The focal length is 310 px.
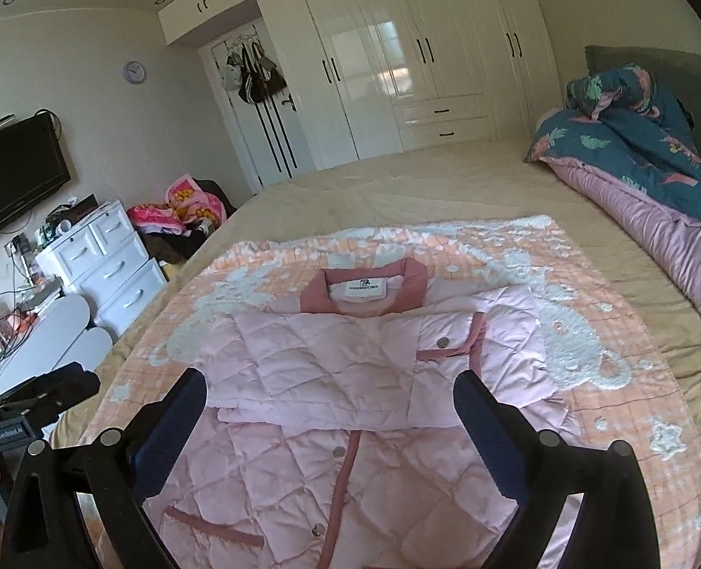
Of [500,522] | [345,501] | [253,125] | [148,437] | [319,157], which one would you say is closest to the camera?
[148,437]

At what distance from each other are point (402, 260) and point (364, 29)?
7.830 feet

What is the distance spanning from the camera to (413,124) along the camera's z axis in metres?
2.311

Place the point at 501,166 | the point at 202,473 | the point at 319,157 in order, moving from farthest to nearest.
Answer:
the point at 319,157 > the point at 501,166 > the point at 202,473

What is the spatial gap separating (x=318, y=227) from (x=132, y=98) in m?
2.211

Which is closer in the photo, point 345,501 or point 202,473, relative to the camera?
point 345,501

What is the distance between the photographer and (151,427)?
2.61 inches

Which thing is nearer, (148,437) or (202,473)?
(148,437)

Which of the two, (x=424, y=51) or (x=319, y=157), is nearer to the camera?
(x=424, y=51)

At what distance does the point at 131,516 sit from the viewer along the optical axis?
0.036 metres

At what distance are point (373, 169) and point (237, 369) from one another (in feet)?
4.137

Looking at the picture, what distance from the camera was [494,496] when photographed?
218 millimetres

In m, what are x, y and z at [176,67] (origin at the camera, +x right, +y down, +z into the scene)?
(-1.677, -2.177, 2.103)

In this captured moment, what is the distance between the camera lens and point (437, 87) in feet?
6.828

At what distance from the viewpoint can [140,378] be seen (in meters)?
0.519

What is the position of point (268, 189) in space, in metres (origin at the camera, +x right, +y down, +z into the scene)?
(-0.461, -0.544, 1.651)

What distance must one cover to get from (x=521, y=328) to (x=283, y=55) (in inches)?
108.33

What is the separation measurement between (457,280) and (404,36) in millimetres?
2389

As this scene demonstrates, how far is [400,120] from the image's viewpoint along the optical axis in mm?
2310

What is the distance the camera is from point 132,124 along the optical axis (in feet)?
5.590

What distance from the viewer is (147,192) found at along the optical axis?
1.903 metres

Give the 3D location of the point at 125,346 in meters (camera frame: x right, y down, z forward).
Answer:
(-0.602, 0.167, 0.651)

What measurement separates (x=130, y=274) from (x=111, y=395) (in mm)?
1161
